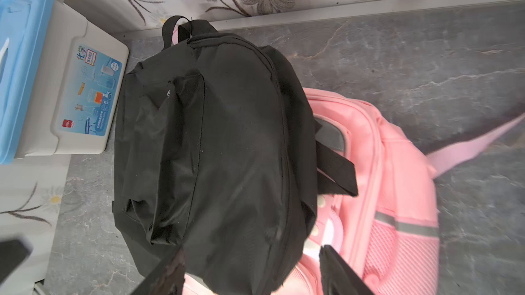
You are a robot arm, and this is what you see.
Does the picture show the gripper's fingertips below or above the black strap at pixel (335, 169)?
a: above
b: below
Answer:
b
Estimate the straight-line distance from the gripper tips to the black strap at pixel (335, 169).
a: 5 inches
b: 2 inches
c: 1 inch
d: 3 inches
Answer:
a
